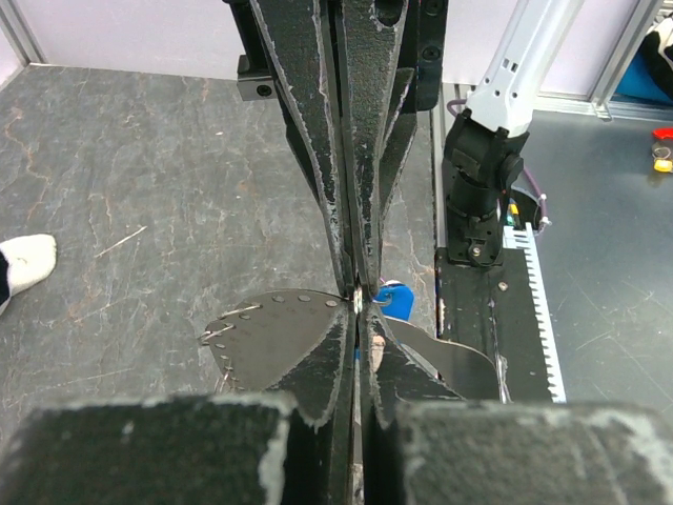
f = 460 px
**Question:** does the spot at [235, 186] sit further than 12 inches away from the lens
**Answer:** yes

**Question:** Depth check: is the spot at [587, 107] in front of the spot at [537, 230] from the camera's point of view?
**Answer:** no

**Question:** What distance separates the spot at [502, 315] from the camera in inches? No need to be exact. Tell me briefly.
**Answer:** Looks like 20 inches.

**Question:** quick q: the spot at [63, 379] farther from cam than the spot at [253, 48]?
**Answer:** yes

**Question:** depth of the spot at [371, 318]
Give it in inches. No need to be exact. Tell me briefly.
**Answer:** The depth is 5 inches.

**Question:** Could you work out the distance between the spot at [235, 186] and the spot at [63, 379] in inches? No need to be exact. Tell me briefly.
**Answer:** Roughly 12 inches in a straight line.

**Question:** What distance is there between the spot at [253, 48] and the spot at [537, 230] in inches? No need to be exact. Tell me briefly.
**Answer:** My estimate is 21 inches.

